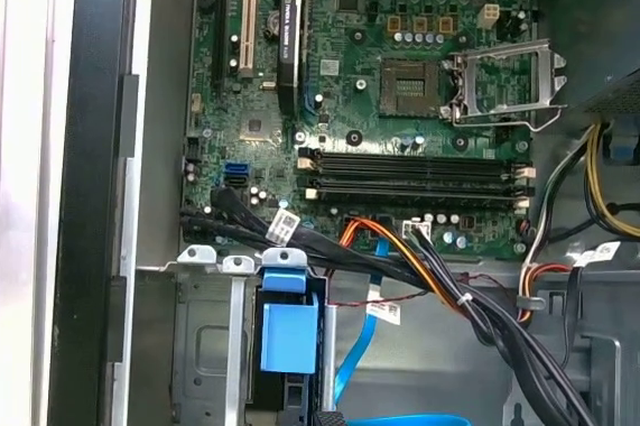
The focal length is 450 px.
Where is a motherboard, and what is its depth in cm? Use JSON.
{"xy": [334, 110], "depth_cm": 31.7}
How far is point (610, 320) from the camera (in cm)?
22.7
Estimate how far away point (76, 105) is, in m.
0.161
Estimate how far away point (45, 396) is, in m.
0.335
